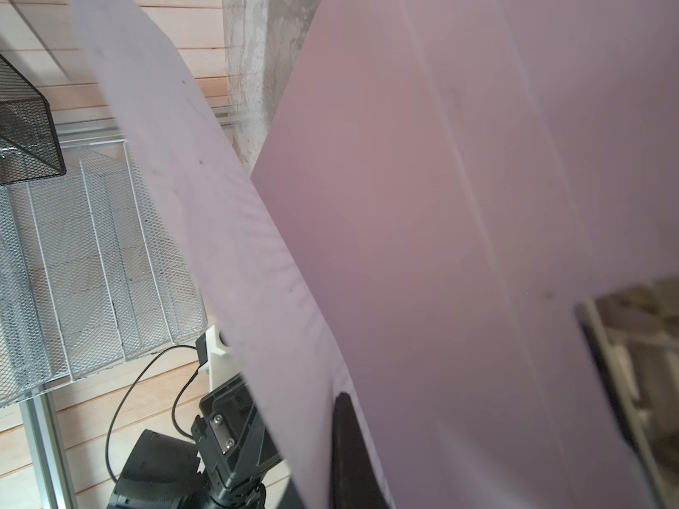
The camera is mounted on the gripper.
The range from the camera to the spot at pixel (345, 437) is 7.4 cm.
Between the spot at pixel (280, 37) and the spot at pixel (348, 397), the greater distance from the camera belongs to the spot at pixel (280, 37).
In camera coordinates, the spot at pixel (502, 90) has a depth of 5.7 cm.
From where the picture was taken, the spot at pixel (137, 423) is about 52.6 cm away.
